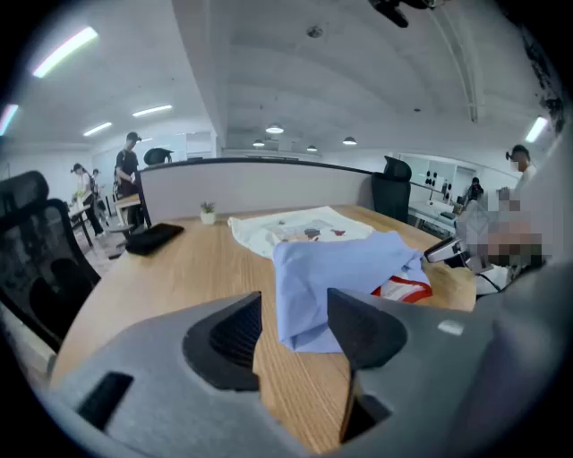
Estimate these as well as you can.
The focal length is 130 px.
Need depth of point (168, 252) from the camera. Measure in cm. Digits only. Answer: 28.7
Need depth of point (282, 280) from the camera. Measure in cm. Digits only. Answer: 22.0
Need depth of point (228, 212) from the camera. Measure in cm. Digits only. Answer: 61.3
Need depth of point (230, 173) from the camera. Measure in cm. Digits only. Answer: 55.2
Need depth of point (218, 112) from the camera. Measure in cm. Digits only. Answer: 211.1
Need depth of point (267, 218) from the camera. Measure in cm. Digits only. Answer: 53.3
What's the range from the camera to point (224, 178)? Measure in cm. Digits only. Answer: 54.9
Distance from point (168, 252) to point (230, 173)? Measure in cm. Digits only. Answer: 40.8
